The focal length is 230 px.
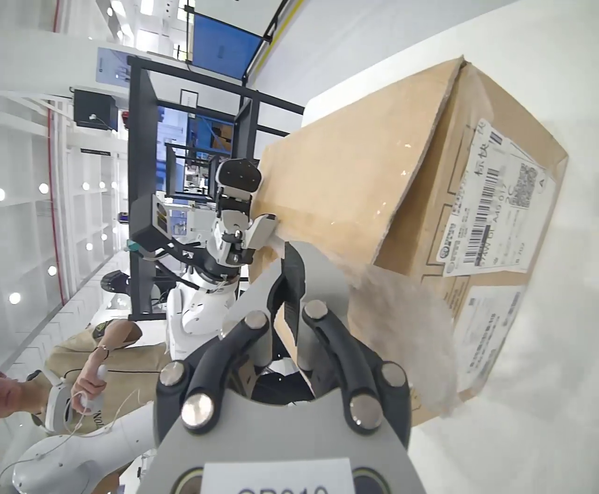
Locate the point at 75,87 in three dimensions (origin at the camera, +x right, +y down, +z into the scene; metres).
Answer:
(-2.335, -1.750, 2.221)

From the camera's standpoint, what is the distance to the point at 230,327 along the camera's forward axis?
0.277 feet

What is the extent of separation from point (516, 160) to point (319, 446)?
7.02 inches

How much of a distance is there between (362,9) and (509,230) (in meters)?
1.977

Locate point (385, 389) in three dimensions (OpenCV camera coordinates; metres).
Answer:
(0.027, 0.040, 0.063)

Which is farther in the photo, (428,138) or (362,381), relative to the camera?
(428,138)

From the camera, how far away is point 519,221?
0.145 metres

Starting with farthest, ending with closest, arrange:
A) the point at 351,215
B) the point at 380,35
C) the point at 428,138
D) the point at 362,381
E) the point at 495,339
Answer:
the point at 380,35, the point at 495,339, the point at 351,215, the point at 428,138, the point at 362,381

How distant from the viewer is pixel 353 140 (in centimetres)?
15.3

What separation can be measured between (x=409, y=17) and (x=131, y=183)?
149.6cm

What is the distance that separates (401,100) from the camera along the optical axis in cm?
12.0

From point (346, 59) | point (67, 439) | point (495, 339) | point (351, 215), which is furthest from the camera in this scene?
point (346, 59)

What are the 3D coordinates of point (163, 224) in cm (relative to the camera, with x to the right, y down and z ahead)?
(-14.6, -2.5, 25.6)

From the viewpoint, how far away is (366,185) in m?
0.132

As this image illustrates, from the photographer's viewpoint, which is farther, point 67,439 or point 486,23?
point 67,439

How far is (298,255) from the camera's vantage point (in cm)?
10.1

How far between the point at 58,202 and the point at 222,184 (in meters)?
5.145

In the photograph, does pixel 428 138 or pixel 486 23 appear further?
pixel 486 23

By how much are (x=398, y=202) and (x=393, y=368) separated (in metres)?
0.076

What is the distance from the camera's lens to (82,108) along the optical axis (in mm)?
2322

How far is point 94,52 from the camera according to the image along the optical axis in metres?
2.156

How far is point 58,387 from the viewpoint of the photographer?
26.12 inches

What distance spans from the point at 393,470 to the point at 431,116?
0.425 feet
